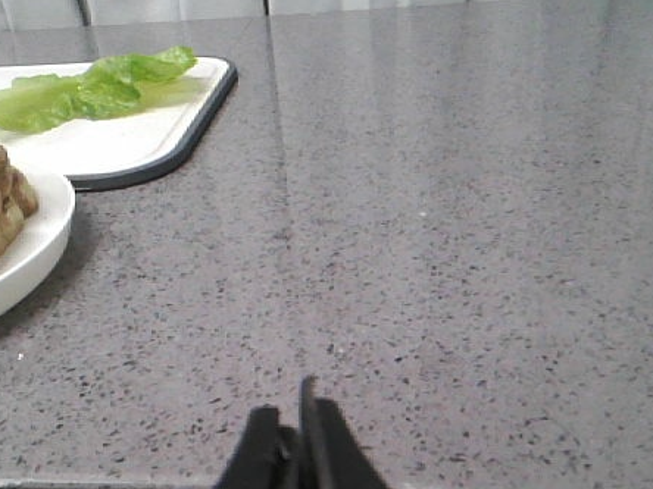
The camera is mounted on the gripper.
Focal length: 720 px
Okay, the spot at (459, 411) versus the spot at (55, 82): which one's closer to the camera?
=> the spot at (459, 411)
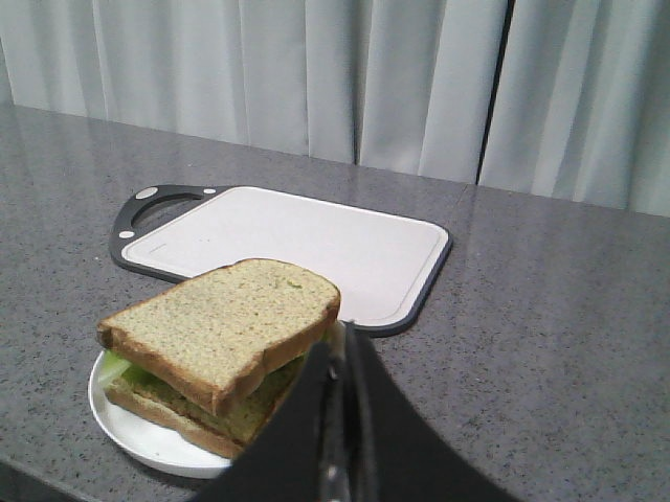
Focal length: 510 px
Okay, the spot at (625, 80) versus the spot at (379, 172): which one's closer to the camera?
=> the spot at (625, 80)
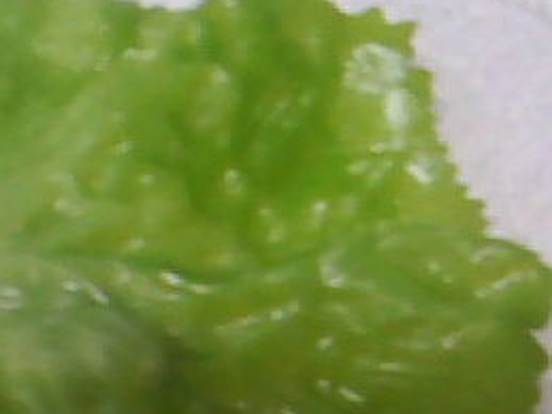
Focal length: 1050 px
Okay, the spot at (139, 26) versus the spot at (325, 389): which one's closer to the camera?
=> the spot at (325, 389)
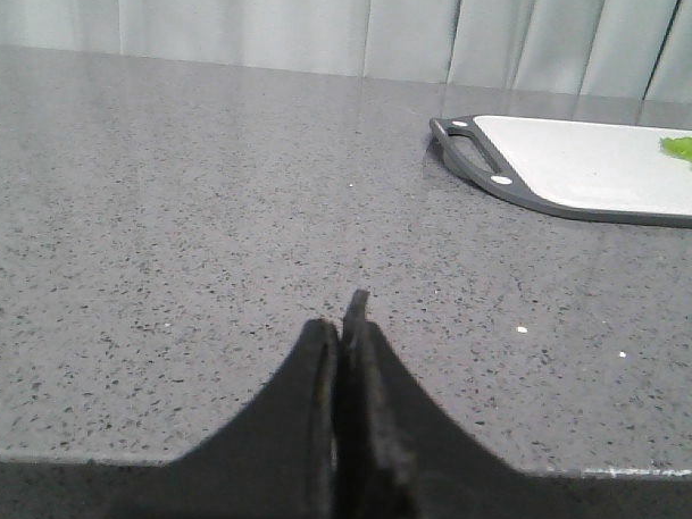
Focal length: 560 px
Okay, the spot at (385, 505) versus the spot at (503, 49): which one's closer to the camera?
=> the spot at (385, 505)
